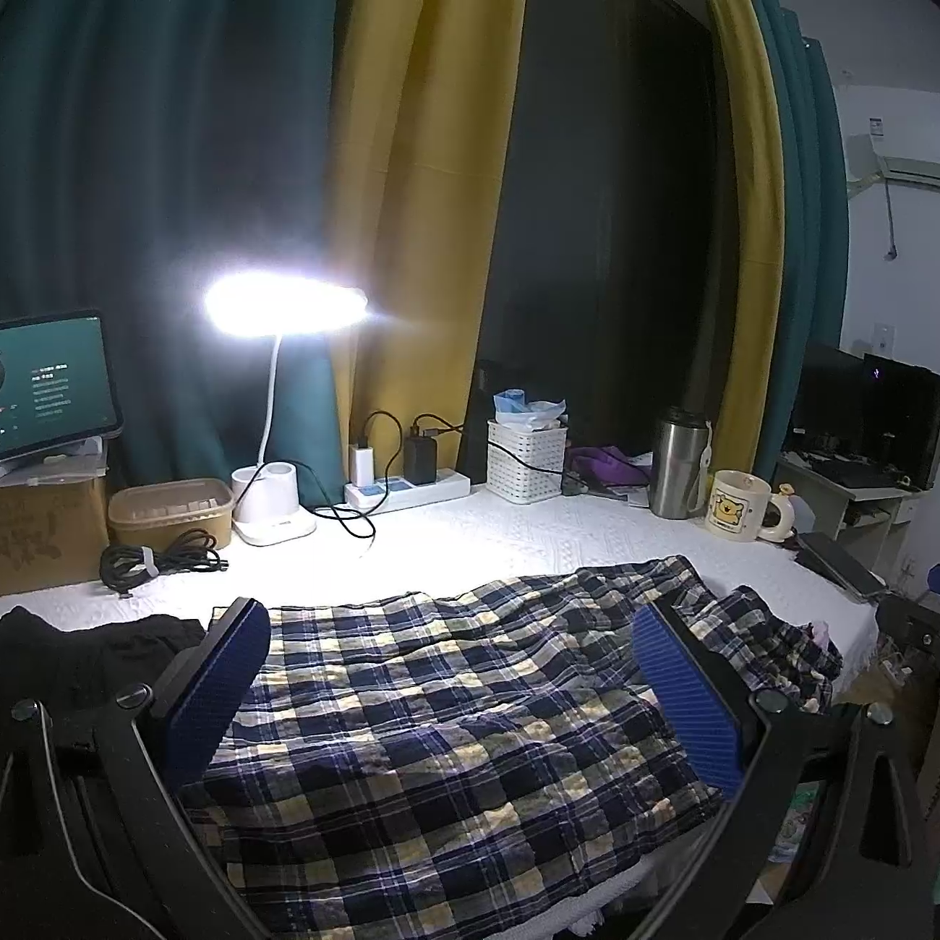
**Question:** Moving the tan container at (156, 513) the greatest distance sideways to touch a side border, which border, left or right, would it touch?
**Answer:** right

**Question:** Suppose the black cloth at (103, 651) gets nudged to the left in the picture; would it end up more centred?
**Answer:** no

